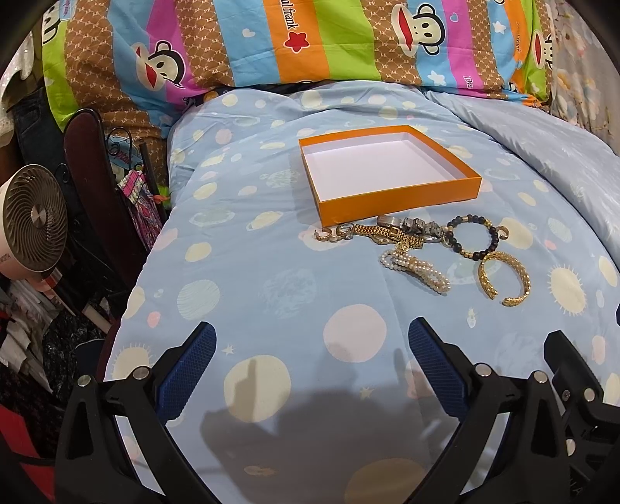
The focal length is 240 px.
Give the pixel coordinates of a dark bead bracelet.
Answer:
[470, 237]

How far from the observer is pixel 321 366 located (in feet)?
0.51

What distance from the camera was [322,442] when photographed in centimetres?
11.7

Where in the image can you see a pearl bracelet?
[414,267]

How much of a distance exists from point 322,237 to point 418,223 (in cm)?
9.8

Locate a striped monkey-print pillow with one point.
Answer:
(310,39)

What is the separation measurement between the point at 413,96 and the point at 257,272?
0.61 meters

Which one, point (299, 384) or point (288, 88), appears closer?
point (299, 384)

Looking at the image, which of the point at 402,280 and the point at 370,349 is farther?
the point at 402,280

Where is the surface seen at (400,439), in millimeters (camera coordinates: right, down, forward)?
(57, 118, 108)

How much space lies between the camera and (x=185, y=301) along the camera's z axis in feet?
0.71

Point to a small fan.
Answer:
(32, 224)

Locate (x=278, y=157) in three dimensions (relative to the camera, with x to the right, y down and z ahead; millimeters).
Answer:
(-56, -167, 398)

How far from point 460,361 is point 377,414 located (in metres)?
0.08

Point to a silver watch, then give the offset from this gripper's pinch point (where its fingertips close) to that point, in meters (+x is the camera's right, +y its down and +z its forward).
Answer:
(414,224), offset (0.104, -0.062, 0.091)

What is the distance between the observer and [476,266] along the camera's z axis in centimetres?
18.6

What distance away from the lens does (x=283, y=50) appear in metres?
0.46

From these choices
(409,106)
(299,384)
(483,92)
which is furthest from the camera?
(483,92)

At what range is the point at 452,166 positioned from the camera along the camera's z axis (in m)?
0.28

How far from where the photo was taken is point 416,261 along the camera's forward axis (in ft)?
0.61

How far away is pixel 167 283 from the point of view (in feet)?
0.77

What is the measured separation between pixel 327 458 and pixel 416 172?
34.3 cm

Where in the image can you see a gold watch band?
[383, 232]
